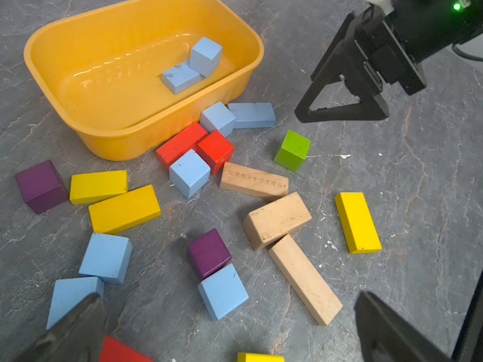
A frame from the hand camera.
Suppose a tracker confused the two and placed the blue block seen at (222, 289) at the cube seen at (40, 184)'s location. In the image, is its error toward the right or left?
1: left
2: right
1
Discarding the one that sits higher in the picture, which of the cube seen at (40, 184) or the blue block seen at (222, 289) is kept?
1: the cube
2: the blue block
2
Which side of the cube seen at (40, 184) is the blue block seen at (222, 289) not on, left or right?
1: left
2: right
1
